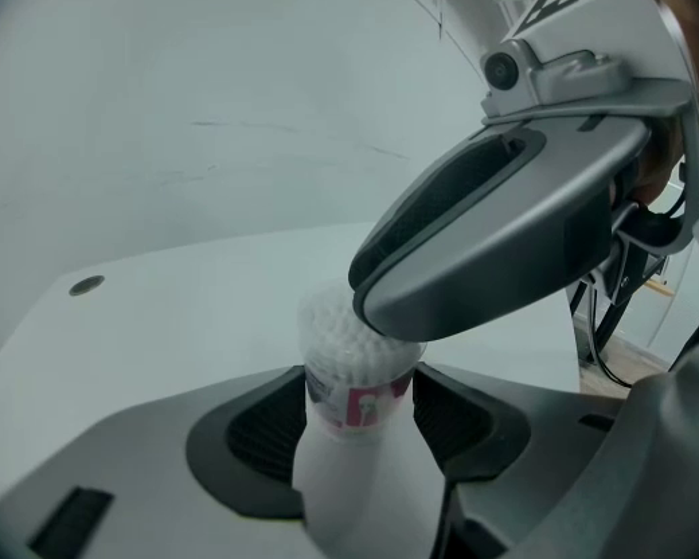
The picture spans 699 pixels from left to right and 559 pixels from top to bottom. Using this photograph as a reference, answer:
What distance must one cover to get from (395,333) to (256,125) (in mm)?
735

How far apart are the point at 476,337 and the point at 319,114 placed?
2.702 feet

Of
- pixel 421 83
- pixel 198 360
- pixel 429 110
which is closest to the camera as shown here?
pixel 198 360

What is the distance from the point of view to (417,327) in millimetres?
56

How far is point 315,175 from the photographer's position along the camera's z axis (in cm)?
70.6

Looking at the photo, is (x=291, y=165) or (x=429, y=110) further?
(x=429, y=110)

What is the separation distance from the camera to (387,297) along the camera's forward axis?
0.054 metres

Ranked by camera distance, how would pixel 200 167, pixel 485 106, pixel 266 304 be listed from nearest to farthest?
pixel 485 106, pixel 266 304, pixel 200 167

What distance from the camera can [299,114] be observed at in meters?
0.568

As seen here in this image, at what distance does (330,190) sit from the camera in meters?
0.771

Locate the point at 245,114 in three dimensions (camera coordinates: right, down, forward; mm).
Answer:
(-324, -495, 472)

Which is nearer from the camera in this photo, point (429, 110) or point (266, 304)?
point (266, 304)

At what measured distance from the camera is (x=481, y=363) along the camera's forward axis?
16.2 centimetres

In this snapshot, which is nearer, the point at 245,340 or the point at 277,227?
the point at 245,340

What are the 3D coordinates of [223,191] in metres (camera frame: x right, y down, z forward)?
(-0.389, -0.265, 0.538)

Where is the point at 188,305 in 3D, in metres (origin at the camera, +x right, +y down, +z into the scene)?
(-0.191, 0.033, 0.209)

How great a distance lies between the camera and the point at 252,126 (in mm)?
502

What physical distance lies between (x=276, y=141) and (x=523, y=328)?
2.573 ft

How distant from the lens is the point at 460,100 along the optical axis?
1.078 metres

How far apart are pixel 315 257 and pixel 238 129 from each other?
50.0cm

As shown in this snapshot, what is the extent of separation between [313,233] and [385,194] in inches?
23.92

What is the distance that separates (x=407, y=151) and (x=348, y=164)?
42.8 centimetres

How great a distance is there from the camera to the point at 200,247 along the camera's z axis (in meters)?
0.373
